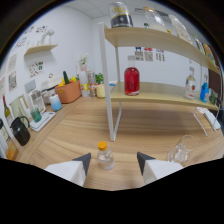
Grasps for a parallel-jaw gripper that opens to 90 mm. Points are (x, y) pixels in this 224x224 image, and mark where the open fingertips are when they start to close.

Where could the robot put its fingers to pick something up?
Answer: [[96, 157], [114, 149]]

